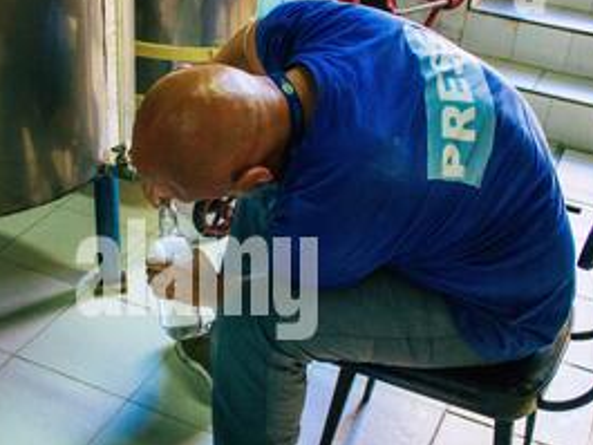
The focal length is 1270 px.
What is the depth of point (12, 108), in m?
2.259
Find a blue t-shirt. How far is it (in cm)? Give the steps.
Pixel: (424, 175)
Endpoints: (285, 5), (553, 336)
Apparent size = sqrt((553 - 285)**2 + (336 - 5)**2) = 426 px
True size ~ 68.3 cm
Depth = focal length * true size / apparent size = 1270 * 68.3 / 426 = 203.6 cm
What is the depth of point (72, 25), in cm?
228.8
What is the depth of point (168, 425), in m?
2.875
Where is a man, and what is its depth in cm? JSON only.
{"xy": [370, 211], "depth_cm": 199.3}
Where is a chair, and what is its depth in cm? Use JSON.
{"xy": [533, 370], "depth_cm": 219.0}
